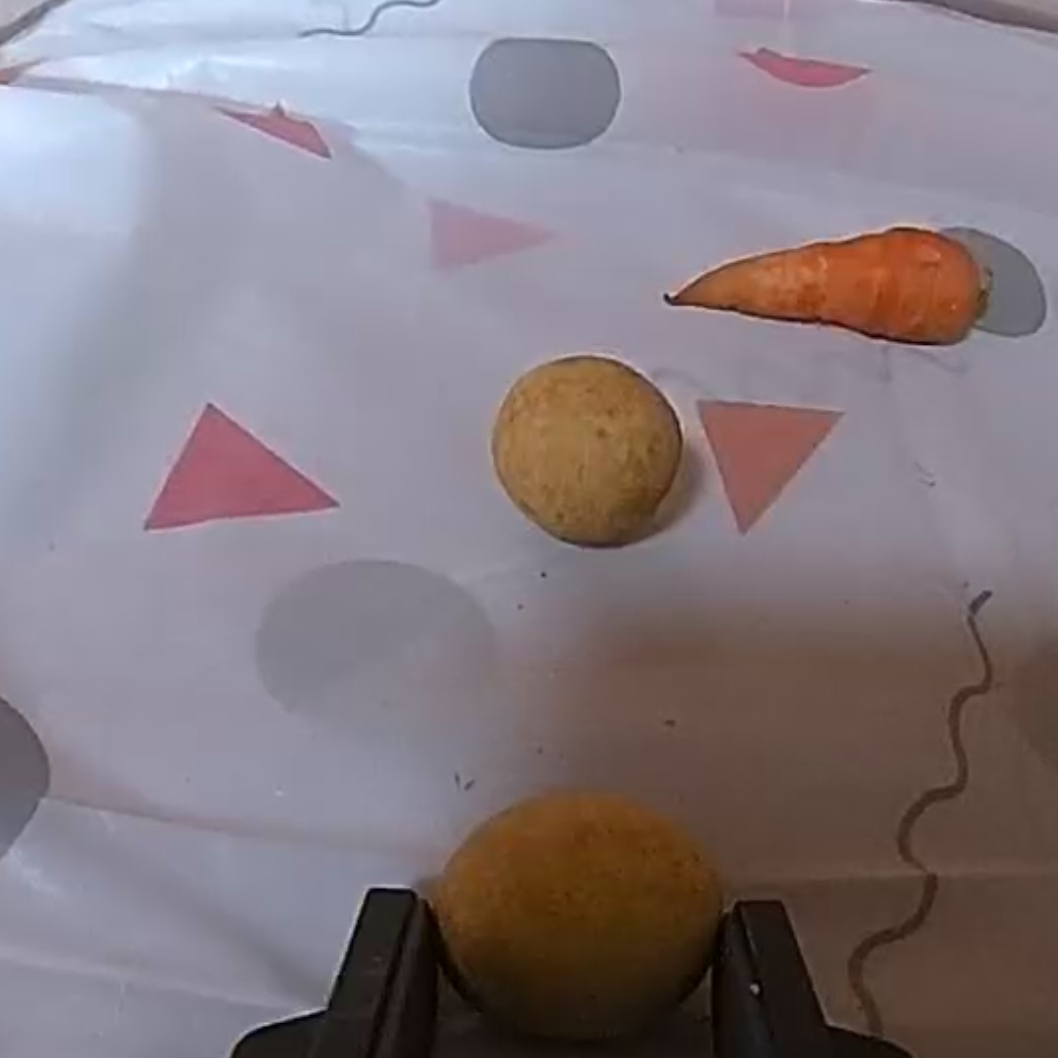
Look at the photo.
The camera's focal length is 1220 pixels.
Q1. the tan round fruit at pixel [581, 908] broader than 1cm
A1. yes

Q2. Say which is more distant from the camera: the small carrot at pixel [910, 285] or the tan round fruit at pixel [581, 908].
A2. small carrot

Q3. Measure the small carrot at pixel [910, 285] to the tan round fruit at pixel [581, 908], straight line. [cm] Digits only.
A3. 14.7

